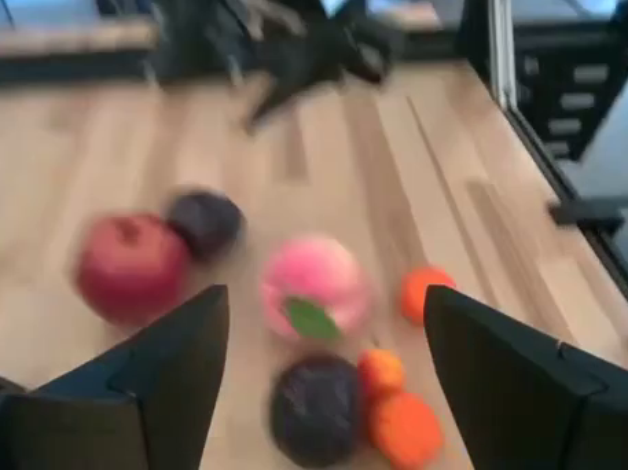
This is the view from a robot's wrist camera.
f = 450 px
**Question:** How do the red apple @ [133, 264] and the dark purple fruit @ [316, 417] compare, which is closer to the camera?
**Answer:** The dark purple fruit

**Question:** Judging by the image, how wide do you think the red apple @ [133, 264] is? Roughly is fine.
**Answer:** 7cm

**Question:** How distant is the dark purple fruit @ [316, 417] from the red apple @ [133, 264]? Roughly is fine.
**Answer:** 15cm

